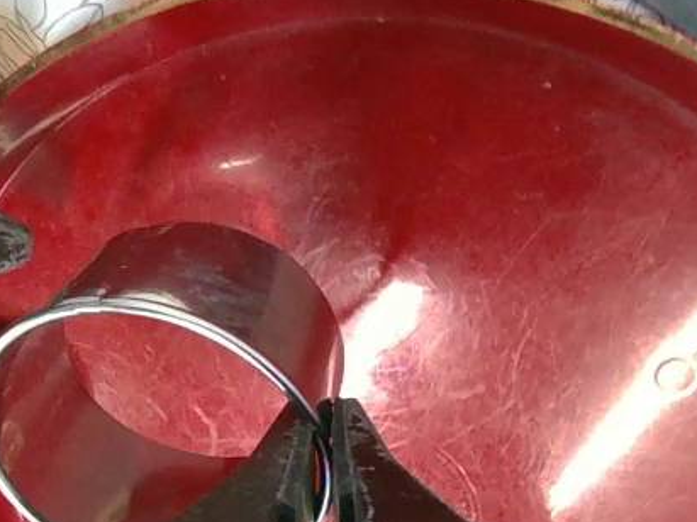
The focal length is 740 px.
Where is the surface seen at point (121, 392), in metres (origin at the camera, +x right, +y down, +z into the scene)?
(-0.069, 0.040, 0.218)

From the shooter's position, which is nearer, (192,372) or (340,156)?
(340,156)

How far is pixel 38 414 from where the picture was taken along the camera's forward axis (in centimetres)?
15.1

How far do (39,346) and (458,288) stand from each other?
0.331 ft

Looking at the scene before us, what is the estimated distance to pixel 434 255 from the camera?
18.7cm

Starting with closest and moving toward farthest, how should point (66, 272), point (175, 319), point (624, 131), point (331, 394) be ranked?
point (175, 319)
point (331, 394)
point (624, 131)
point (66, 272)

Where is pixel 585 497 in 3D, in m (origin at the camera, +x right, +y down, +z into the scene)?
(0.067, 0.067, 0.204)

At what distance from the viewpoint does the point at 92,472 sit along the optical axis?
16.0 centimetres

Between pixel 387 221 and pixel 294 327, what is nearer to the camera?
pixel 294 327

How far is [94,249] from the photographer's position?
20.3 centimetres

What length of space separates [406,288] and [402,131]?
0.040 meters

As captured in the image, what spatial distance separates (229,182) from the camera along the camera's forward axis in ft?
0.621

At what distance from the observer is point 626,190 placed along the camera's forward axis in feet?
0.571

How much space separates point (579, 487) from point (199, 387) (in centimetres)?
11.2

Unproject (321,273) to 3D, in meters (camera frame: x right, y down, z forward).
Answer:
(-0.007, 0.004, 0.194)

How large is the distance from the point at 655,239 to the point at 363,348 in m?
0.078

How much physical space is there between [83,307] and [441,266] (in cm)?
9.5

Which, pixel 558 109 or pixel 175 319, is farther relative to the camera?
pixel 558 109

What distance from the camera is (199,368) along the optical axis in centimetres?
21.1

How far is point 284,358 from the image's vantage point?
129mm

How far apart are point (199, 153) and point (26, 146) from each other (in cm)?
4.6

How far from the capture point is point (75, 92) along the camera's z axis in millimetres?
181

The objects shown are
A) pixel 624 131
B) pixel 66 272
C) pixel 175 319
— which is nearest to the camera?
pixel 175 319
